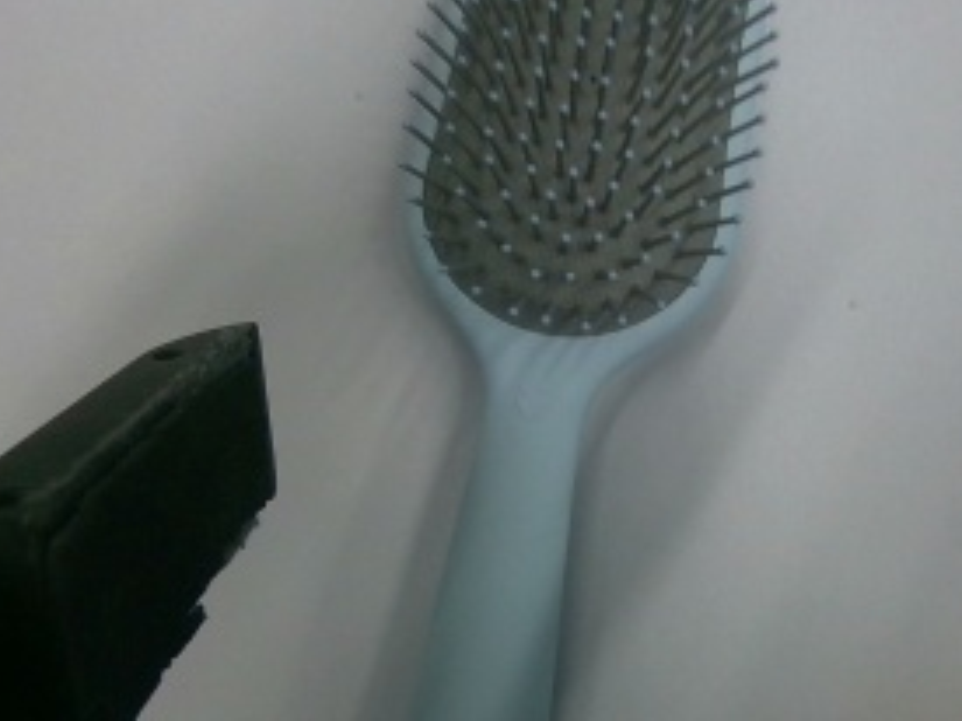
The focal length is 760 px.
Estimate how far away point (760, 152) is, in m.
0.18
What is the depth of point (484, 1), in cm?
15.9
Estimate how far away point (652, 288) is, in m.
0.15
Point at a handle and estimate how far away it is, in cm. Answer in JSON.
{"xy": [498, 607], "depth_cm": 14.8}
